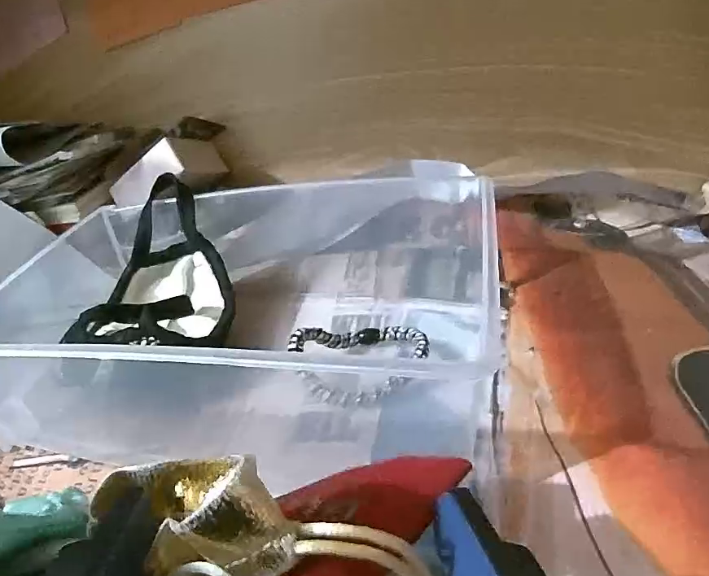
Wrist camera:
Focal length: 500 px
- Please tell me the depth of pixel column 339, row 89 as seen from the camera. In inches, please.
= 14.9
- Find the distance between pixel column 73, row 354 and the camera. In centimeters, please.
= 16.0
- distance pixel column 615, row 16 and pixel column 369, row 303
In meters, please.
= 0.283
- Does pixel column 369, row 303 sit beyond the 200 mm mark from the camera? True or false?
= True
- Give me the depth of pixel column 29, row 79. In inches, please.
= 16.1
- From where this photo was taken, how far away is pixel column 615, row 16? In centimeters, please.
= 29.4
